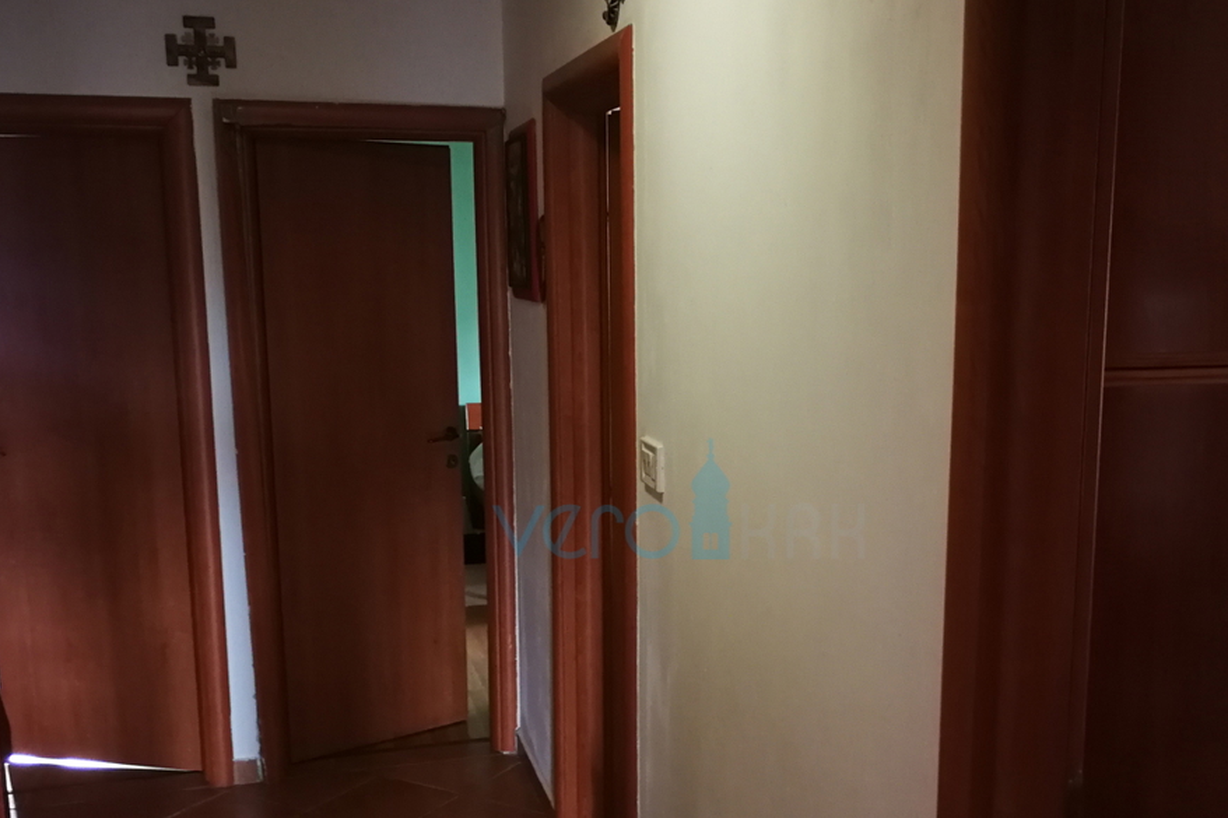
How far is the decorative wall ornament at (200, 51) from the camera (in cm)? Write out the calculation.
Edges: (165, 51), (236, 51)
Physical span ≈ 20.9 cm
Span in the image = 236 - 165 = 71 px
Focal length ≈ 1310 px
Distance = focal length * physical span / span in the image = 1310 * 20.9 / 71 = 385.6 cm
